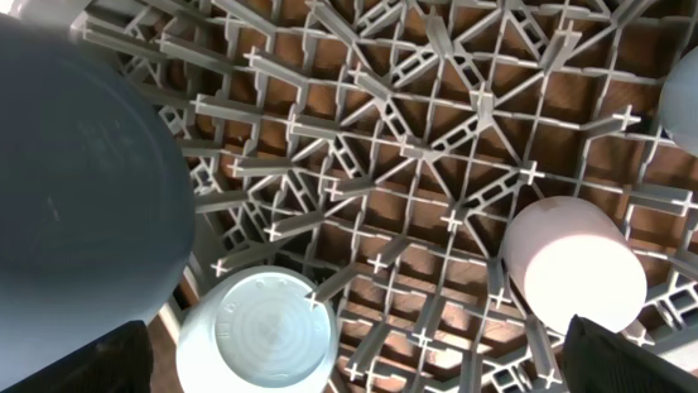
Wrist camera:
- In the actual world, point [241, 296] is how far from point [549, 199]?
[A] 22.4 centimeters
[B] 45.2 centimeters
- [A]
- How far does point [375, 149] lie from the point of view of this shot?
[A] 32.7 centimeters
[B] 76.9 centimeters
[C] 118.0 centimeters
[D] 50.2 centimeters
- [A]
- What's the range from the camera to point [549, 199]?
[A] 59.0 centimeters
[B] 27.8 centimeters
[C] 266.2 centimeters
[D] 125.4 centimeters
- [B]
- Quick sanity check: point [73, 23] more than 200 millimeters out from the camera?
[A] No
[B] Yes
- [B]
